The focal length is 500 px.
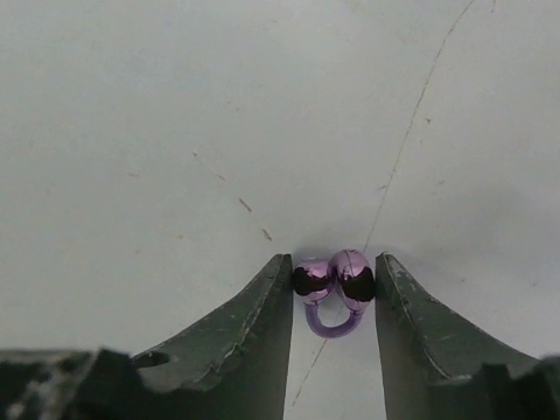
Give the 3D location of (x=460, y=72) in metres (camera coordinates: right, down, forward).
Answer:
(0.057, -0.043, 0.152)

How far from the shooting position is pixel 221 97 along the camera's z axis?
0.140 meters

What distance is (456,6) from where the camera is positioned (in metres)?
0.148

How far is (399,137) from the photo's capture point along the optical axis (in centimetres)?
15.2

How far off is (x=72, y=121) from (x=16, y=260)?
39mm

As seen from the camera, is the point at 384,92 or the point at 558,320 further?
the point at 558,320

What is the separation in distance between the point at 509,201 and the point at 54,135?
0.139 meters

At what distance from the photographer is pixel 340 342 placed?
0.161m

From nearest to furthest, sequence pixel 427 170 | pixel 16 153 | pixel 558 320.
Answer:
pixel 16 153 → pixel 427 170 → pixel 558 320

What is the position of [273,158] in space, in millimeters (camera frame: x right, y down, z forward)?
(-1, -15, 146)

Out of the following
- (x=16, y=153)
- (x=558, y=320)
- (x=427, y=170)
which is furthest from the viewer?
(x=558, y=320)

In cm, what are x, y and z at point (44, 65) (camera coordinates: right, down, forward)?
(-5.8, -3.6, 13.1)

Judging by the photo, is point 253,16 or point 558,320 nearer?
point 253,16

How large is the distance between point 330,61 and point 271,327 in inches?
3.23

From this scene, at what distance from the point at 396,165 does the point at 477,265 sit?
0.047 m

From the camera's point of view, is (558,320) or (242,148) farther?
(558,320)

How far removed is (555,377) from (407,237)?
12.9 cm

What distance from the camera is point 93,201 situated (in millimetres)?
139

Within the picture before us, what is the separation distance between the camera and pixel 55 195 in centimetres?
13.7

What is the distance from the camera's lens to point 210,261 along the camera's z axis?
0.148 meters

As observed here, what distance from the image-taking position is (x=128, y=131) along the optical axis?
0.137 m

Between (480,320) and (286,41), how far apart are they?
114mm

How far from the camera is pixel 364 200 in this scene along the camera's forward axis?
15.4cm
